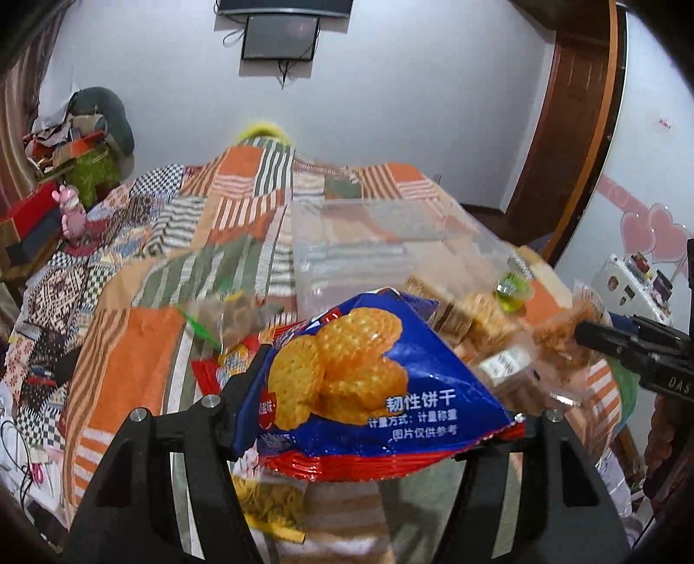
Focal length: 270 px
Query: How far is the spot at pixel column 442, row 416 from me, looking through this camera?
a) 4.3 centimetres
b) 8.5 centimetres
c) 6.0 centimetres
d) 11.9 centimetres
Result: c
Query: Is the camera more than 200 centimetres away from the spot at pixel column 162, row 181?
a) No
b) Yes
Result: a
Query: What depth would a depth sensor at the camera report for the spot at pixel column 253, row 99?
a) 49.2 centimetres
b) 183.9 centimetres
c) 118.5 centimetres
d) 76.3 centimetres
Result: c
